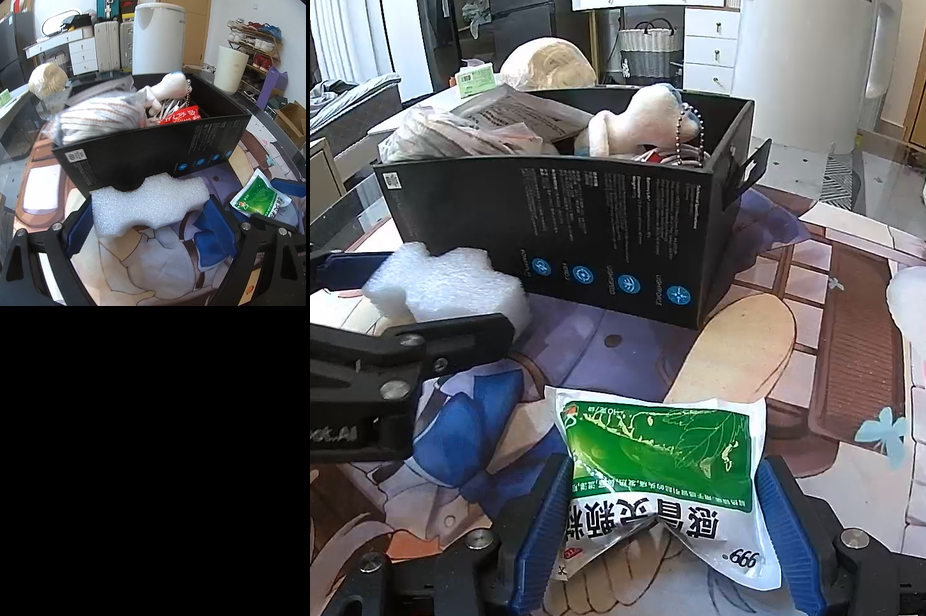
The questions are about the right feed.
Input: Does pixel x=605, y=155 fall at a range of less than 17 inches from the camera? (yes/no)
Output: yes
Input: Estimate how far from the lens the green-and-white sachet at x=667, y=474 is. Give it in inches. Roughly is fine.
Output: I'd estimate 4 inches.
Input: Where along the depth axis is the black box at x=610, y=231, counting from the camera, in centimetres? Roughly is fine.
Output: Roughly 15 centimetres.
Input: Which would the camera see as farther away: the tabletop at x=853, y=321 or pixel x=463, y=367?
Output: The tabletop at x=853, y=321 is deeper.
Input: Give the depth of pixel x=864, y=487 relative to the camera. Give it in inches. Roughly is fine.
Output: It's 4 inches away.
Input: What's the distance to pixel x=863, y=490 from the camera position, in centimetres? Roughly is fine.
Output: Maybe 11 centimetres.
